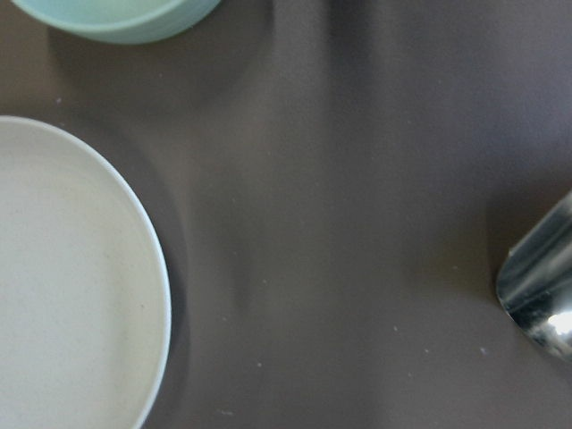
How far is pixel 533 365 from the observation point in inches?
8.12

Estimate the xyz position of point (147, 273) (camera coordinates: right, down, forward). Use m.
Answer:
(-0.078, 0.034, 0.230)

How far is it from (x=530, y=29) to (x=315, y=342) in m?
0.196

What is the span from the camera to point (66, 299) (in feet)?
0.780

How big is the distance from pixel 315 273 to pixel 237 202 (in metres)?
0.057

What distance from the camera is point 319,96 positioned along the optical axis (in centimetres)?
22.2

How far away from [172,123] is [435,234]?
154 millimetres

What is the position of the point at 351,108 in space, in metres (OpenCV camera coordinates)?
(0.034, -0.056, 0.219)

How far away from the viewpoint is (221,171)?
22.8cm

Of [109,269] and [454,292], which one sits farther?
[109,269]

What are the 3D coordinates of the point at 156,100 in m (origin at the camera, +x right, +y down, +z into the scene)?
(-0.073, -0.064, 0.233)

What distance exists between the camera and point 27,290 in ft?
0.791

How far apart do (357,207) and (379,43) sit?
0.088m

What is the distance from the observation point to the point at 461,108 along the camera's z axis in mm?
212

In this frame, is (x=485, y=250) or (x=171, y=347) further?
(x=171, y=347)

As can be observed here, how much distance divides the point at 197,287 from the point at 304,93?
0.121 m

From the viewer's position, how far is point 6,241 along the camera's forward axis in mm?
243

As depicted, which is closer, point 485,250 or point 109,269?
point 485,250

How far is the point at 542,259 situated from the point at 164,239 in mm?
193

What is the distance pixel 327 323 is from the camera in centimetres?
21.9

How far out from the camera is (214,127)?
22.9 centimetres
